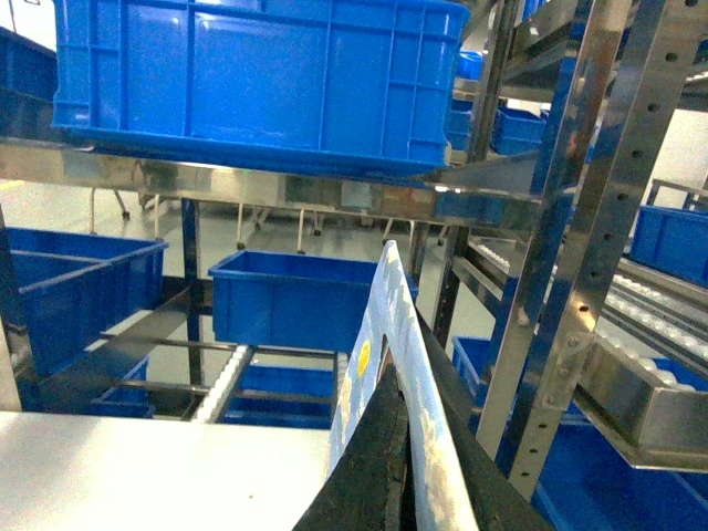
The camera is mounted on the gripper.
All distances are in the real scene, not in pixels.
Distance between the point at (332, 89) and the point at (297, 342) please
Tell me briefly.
Roughly 68.4 cm in a straight line.
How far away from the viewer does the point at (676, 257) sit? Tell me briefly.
Roughly 119.3 cm.
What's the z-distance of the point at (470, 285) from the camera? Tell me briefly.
Around 106.0 cm.
